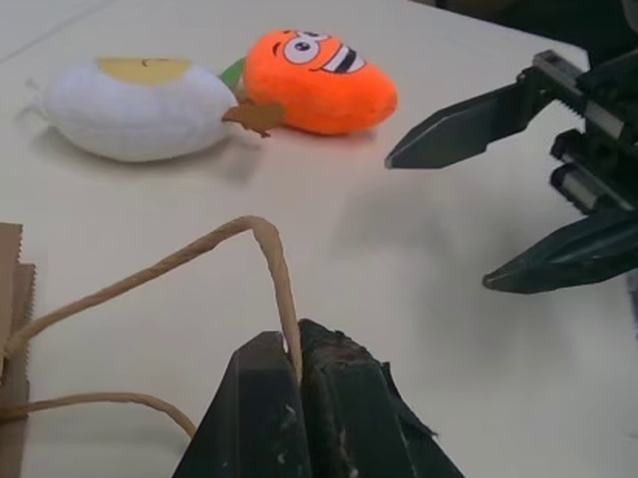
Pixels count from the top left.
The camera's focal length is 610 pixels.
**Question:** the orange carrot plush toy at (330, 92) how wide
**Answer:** Approx. 5.6 centimeters

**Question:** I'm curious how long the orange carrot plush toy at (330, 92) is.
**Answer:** Approx. 8.7 centimeters

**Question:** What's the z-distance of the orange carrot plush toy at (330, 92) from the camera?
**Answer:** Approx. 34.8 centimeters

